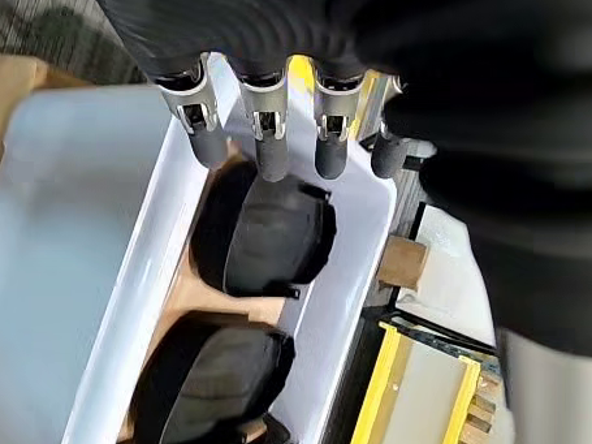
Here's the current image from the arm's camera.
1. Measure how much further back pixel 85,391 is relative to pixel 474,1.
About 19.2 cm.
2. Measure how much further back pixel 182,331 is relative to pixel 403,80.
About 28.3 cm.
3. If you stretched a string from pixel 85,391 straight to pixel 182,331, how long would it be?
11.3 cm or so.
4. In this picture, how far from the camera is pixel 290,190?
It's about 44.0 cm away.
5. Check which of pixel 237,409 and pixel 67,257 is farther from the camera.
That would be pixel 237,409.
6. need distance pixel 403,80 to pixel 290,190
Just about 37.4 cm.
